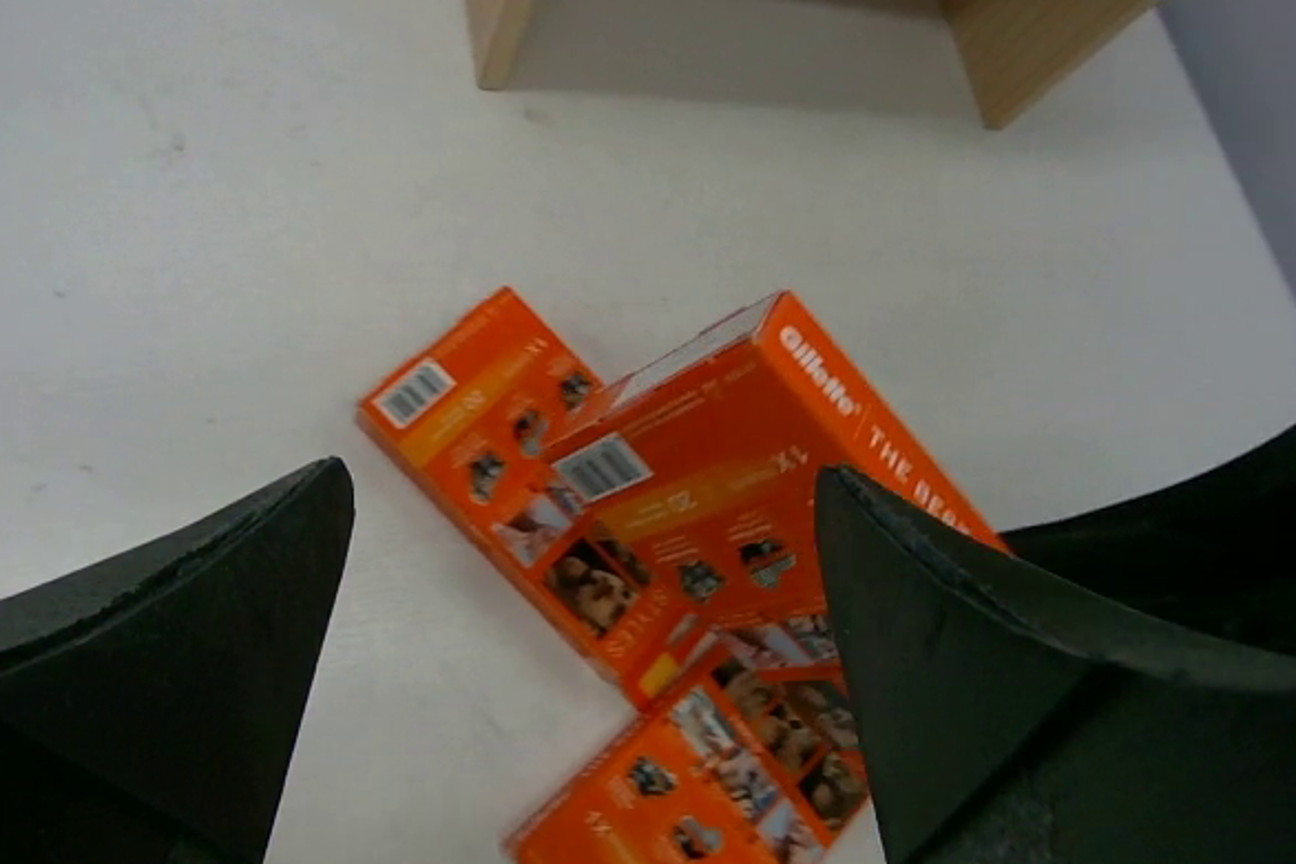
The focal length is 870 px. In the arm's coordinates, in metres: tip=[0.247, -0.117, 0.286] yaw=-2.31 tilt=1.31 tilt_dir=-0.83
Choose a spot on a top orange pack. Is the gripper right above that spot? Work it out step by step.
Top orange pack: at (695, 454)
Where the gripper would land: (423, 647)
Offset right in the picture ≈ 0.054 m
Offset up in the picture ≈ 0.036 m
Picture right, in the arm's axes = (cos(yaw), sin(yaw)) = (cos(-2.31), sin(-2.31)) = (-0.674, -0.739)
Picture up, in the arm's axes = (-sin(yaw), cos(yaw)) = (0.739, -0.674)
Move = offset right * picture right + offset up * picture up = 0.054 * (-0.674, -0.739) + 0.036 * (0.739, -0.674) = (-0.010, -0.064) m
Goal = tip + move = (0.247, -0.117) + (-0.010, -0.064) = (0.237, -0.181) m
Length of the move = sqrt((-0.010)^2 + (-0.064)^2) = 0.065 m
Lined up (within 0.02 m)? 0.065 >= 0.02, so no
